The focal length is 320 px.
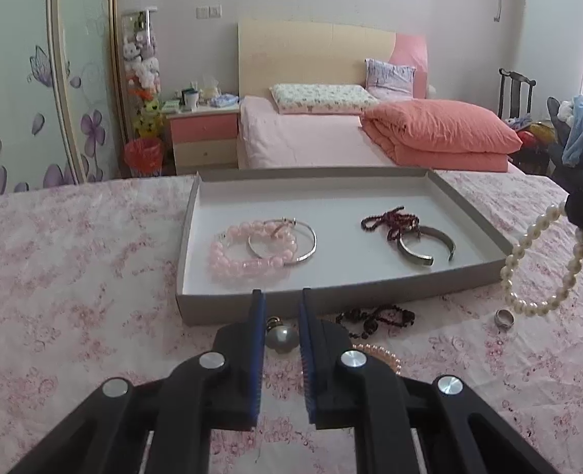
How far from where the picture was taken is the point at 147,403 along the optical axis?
67 millimetres

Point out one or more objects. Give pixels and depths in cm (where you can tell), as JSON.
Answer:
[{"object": "grey tray", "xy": [468, 270], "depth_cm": 25.0}, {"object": "silver ring", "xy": [504, 319]}, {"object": "silver bangle", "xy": [283, 242]}, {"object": "peach pearl bracelet", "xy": [381, 352]}, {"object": "grey pearl earring", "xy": [281, 337], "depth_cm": 11.7}, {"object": "black bead bracelet", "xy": [373, 317]}]

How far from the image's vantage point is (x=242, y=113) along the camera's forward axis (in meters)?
1.821

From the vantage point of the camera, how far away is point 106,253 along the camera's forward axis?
0.290m

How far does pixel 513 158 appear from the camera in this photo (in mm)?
1950

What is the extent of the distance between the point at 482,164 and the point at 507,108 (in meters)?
1.498

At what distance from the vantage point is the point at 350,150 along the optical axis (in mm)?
1356

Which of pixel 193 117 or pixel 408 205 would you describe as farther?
pixel 193 117

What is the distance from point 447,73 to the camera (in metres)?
2.241

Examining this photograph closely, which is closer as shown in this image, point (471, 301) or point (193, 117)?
point (471, 301)

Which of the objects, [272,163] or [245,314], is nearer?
[245,314]

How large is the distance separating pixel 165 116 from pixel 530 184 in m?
1.969

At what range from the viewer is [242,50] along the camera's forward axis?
1843 mm

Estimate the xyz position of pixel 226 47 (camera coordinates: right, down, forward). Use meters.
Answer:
(-0.445, -1.307, 1.865)

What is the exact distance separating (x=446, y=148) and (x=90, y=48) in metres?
1.940

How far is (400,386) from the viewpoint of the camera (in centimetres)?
7.0

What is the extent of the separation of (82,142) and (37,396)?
1.635 m

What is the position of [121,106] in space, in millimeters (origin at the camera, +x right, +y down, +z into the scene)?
(-1203, -920, 1871)
